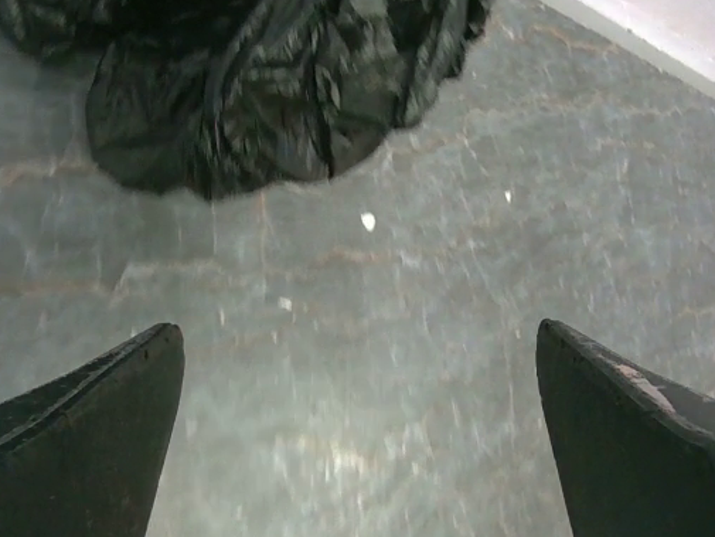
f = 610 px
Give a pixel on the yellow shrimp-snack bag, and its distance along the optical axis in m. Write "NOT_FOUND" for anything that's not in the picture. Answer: NOT_FOUND
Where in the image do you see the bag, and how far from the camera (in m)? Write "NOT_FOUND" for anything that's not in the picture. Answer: (238, 46), 0.153 m
